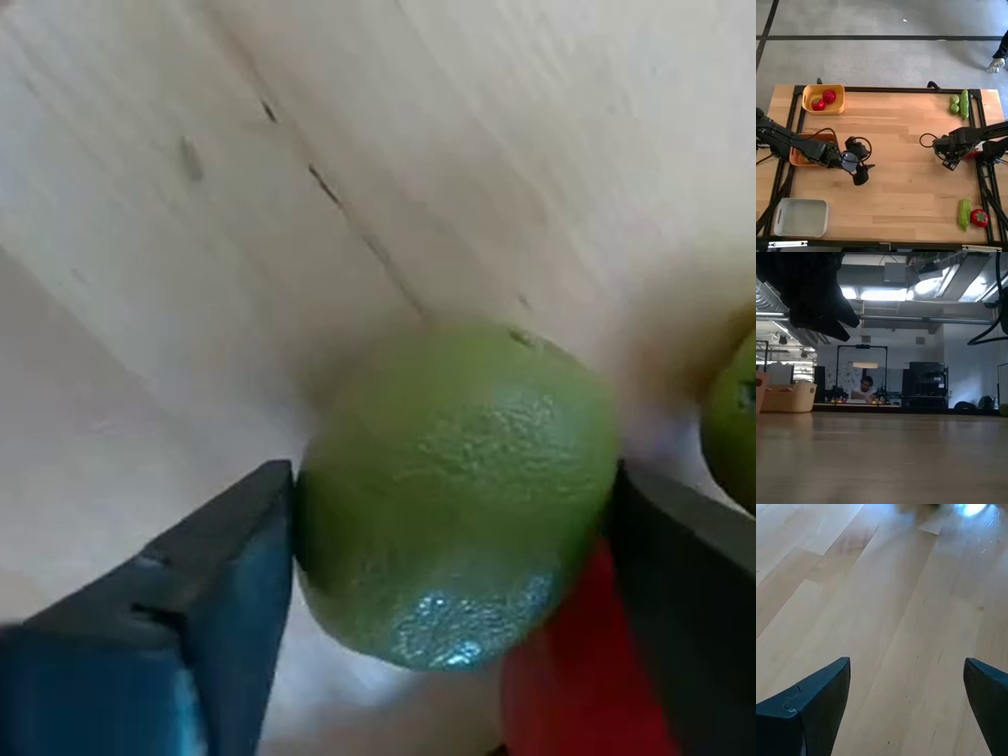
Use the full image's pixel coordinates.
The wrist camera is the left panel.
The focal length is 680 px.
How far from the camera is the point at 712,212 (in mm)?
122

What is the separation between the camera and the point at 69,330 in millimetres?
115

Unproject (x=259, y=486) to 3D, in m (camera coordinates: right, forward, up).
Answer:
(-0.016, 0.092, -0.014)

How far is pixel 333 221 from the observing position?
11.3 centimetres

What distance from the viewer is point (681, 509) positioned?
86mm

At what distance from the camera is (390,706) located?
167mm

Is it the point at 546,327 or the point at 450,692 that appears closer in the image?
the point at 546,327

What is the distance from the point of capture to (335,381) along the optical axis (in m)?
0.126

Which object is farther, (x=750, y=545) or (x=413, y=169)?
(x=413, y=169)

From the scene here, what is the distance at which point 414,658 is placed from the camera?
0.318ft

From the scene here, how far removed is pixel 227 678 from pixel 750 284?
0.116 meters

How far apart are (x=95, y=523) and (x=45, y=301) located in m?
0.045

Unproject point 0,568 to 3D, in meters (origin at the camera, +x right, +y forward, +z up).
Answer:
(-0.073, 0.134, -0.037)

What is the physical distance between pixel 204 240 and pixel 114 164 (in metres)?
0.017

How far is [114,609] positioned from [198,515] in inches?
0.83

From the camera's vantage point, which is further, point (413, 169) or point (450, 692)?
point (450, 692)

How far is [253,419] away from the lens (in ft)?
0.417
